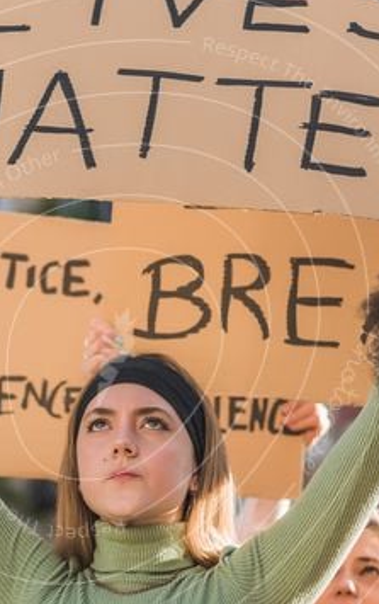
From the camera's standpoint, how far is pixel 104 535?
282 centimetres

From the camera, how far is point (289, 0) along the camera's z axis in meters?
3.33

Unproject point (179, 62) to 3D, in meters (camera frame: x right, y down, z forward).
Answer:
(-0.02, -0.41, 3.32)

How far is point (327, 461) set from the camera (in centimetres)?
276

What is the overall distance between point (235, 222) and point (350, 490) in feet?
3.35

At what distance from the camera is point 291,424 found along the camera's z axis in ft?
11.7

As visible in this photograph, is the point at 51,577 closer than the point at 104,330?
Yes

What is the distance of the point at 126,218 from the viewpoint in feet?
12.1

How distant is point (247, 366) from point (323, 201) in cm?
48

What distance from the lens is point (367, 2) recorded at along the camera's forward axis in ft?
10.8

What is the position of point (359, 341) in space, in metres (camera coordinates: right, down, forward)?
(0.31, 0.07, 3.50)

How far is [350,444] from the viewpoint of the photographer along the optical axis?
2780mm

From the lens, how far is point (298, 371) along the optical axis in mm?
3536

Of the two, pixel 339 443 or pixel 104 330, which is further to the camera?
pixel 104 330

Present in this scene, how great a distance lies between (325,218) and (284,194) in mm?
339

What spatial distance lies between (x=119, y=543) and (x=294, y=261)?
0.93m

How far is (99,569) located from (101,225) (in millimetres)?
1070

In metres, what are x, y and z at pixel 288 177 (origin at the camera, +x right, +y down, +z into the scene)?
(0.17, -0.21, 3.21)

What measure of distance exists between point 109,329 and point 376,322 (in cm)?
61

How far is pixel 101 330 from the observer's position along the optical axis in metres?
3.51

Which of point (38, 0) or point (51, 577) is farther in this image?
point (38, 0)
